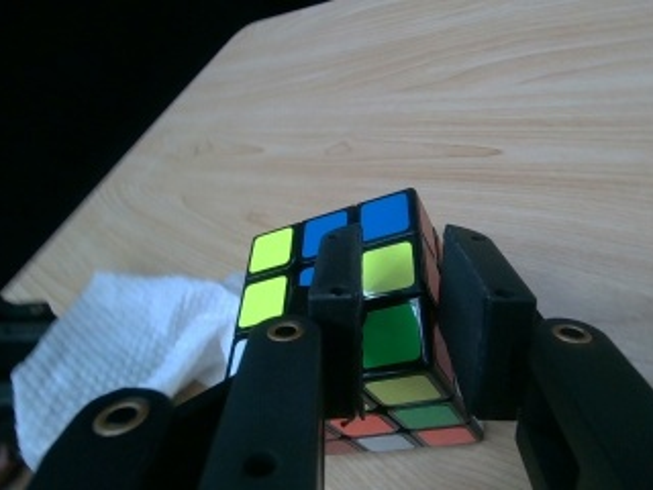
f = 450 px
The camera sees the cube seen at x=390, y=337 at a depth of 9.0 cm.
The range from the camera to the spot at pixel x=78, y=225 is 44.2 cm.
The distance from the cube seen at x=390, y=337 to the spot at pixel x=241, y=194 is 22.6 cm.
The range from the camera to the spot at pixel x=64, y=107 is 56.1 cm.
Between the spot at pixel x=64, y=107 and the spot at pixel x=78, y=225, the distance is 20.8 cm.
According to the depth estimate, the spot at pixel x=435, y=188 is 20.3 cm from the camera.
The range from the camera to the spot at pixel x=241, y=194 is 29.9 cm.
